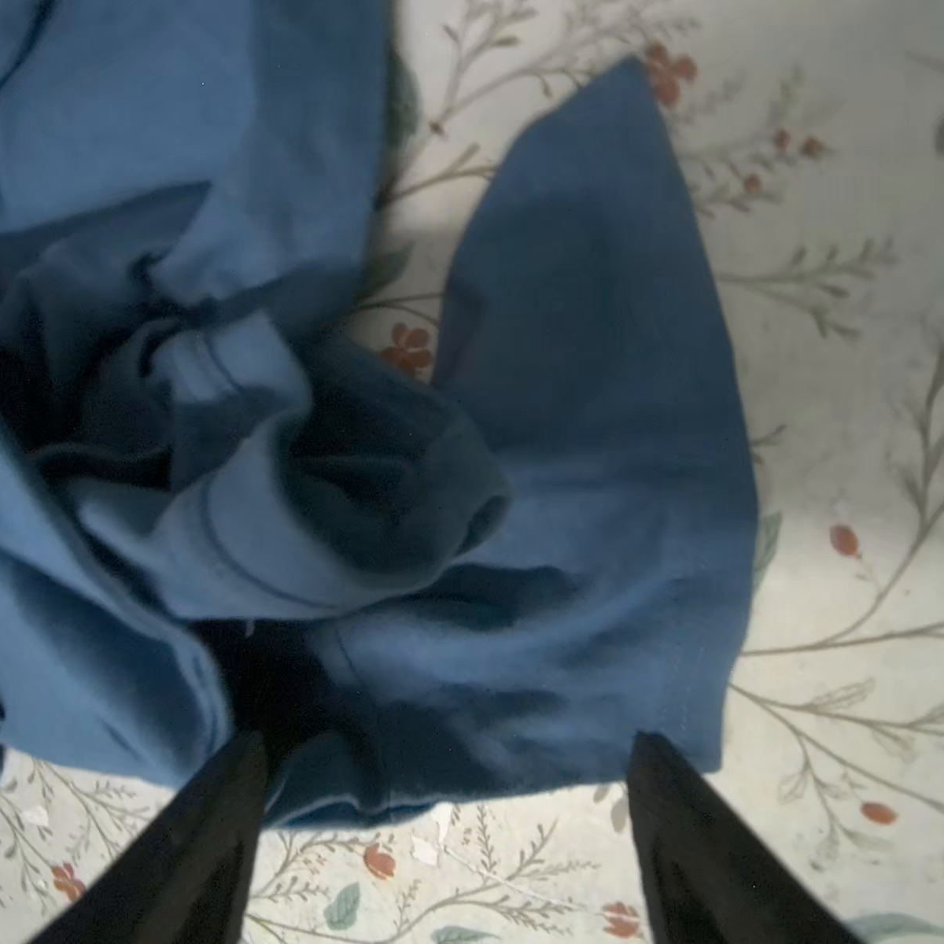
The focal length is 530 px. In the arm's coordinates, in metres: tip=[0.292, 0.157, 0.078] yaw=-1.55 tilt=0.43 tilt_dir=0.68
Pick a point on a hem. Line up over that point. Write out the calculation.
Hem: at (456, 777)
Spot straight below the gripper: (497, 634)
Offset right in the image: about -0.011 m
Offset up in the image: about -0.040 m
Image right, in the arm's axes = (cos(yaw), sin(yaw)) = (cos(-1.55), sin(-1.55)) = (0.021, -1.000)
Image up, in the arm's axes = (-sin(yaw), cos(yaw)) = (1.000, 0.021)
Move = offset right * image right + offset up * image up = -0.011 * (0.021, -1.000) + (-0.040) * (1.000, 0.021) = (-0.040, 0.010) m
Target = tip + move = (0.292, 0.157) + (-0.040, 0.010) = (0.252, 0.167) m
Distance to move = sqrt((-0.040)^2 + 0.010^2) = 0.041 m
Lined up before the move (within 0.02 m)? 0.041 >= 0.02, so no
